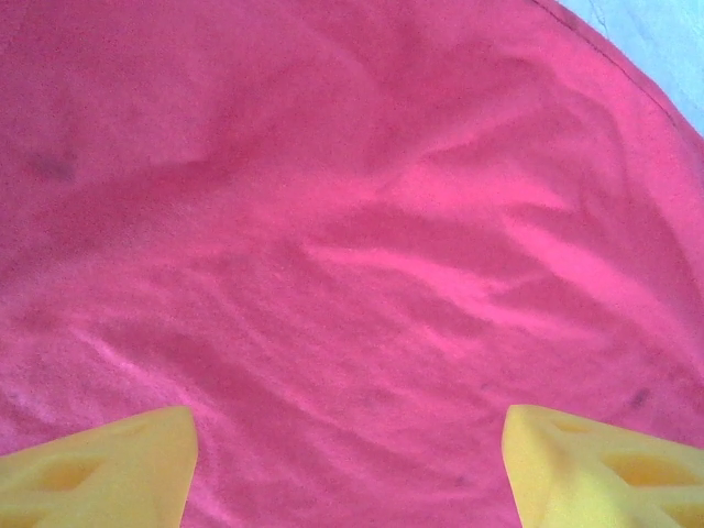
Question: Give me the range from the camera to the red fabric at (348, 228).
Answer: 6.6 inches

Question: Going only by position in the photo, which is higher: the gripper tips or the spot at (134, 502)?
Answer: the gripper tips

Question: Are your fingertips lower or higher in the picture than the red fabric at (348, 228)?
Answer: lower

